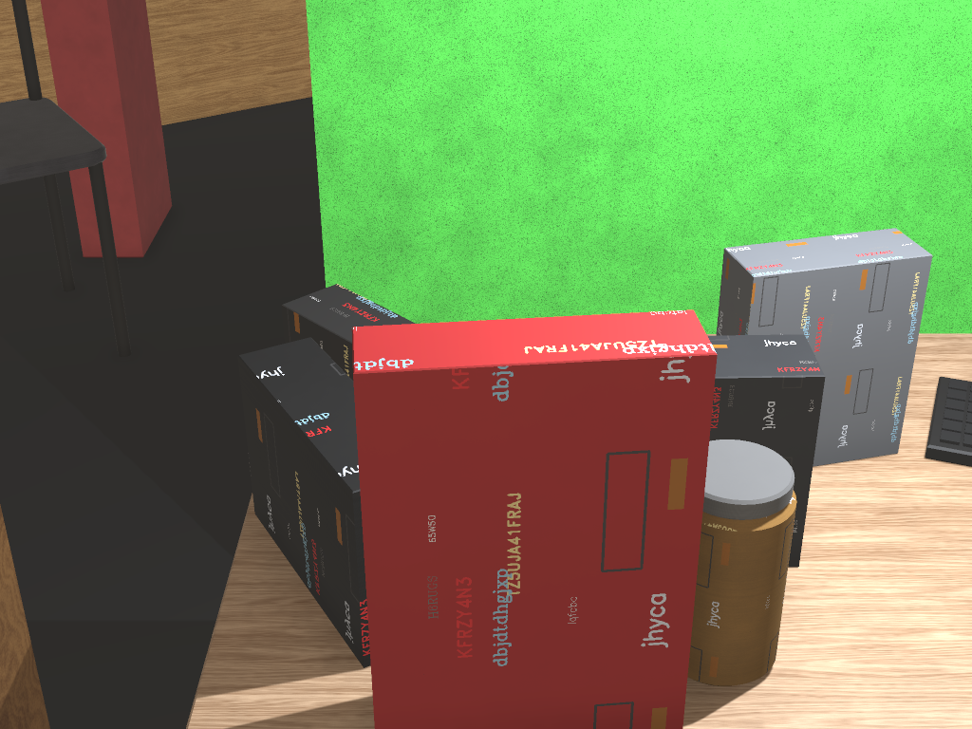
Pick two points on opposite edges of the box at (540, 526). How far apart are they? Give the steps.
Real span ~ 19.8 cm
Opposite edges: (363, 535), (702, 518)
Apparent span = sqrt((702 - 363)**2 + (535 - 518)**2) = 339 px
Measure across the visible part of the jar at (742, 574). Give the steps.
Real span ~ 16.3 cm
Opposite edges: (733, 684), (755, 443)
Apparent span = sqrt((755 - 733)**2 + (684 - 443)**2) = 242 px
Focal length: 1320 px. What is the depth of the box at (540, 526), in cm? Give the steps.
Depth = focal length * real span / apparent span = 1320 * 19.8 / 339 = 77.1 cm
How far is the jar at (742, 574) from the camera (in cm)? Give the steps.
Depth = focal length * real span / apparent span = 1320 * 16.3 / 242 = 88.9 cm
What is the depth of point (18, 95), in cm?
384.5
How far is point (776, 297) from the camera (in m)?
1.033
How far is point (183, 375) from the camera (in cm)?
274.4
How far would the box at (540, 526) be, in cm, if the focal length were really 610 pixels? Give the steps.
Depth = focal length * real span / apparent span = 610 * 19.8 / 339 = 35.6 cm
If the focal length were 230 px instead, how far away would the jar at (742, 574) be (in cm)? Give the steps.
Depth = focal length * real span / apparent span = 230 * 16.3 / 242 = 15.5 cm
